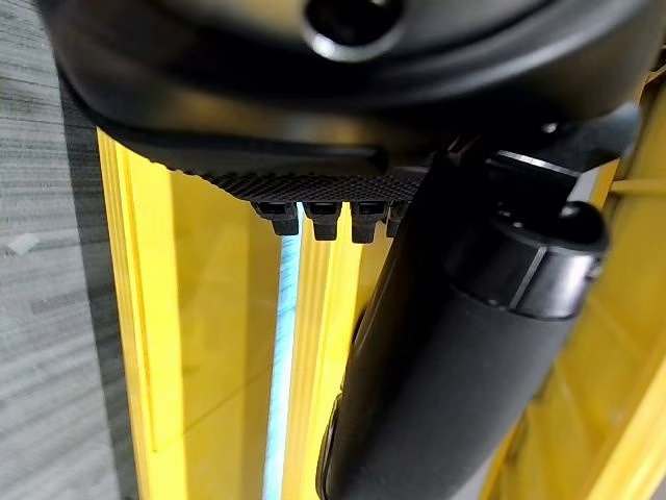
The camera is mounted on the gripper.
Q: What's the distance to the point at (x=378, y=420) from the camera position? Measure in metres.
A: ~0.079 metres
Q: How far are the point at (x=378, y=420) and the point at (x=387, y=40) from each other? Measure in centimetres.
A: ~7.8 centimetres
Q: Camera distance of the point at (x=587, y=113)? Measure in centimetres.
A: ~5.3 centimetres
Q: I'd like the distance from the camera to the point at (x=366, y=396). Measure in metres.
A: ~0.080 metres
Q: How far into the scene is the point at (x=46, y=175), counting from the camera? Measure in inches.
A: ~22.5 inches
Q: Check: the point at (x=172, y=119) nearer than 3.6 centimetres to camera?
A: No
